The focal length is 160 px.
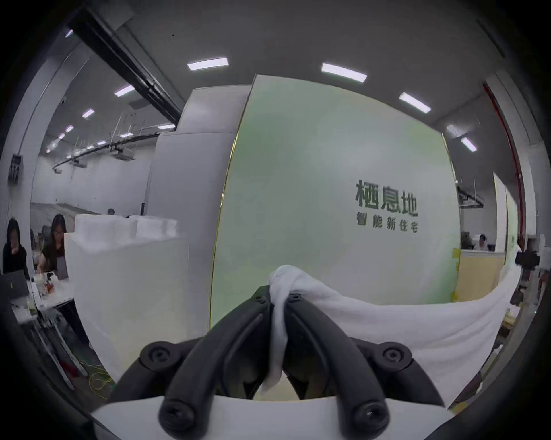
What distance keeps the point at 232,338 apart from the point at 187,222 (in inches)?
16.29

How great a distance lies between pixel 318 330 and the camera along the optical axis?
0.198ft

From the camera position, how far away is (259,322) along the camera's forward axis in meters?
0.07

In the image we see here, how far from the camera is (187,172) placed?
1.345 feet

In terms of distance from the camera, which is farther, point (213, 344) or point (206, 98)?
point (206, 98)

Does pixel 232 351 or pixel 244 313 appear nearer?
pixel 232 351

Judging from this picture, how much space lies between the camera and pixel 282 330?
0.08m

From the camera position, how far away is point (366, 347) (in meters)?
0.05

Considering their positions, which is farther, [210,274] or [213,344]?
[210,274]

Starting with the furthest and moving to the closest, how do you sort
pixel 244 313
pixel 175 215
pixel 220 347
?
pixel 175 215
pixel 244 313
pixel 220 347

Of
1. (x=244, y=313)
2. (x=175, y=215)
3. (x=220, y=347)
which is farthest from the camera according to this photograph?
(x=175, y=215)

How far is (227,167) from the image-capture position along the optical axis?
18.08 inches

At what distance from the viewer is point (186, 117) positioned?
410mm

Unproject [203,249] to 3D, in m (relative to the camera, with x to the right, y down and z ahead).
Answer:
(-0.197, 0.079, 0.417)

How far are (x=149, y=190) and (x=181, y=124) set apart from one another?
23.0cm

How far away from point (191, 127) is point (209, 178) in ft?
0.61

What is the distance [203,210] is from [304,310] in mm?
415

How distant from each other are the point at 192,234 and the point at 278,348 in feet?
1.32

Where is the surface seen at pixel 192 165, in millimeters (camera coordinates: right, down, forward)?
(-240, -159, 416)

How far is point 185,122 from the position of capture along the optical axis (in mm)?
408

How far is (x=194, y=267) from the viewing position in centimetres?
40.2

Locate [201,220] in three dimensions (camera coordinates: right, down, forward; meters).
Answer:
(-0.203, -0.002, 0.421)

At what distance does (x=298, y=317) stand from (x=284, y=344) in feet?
0.08
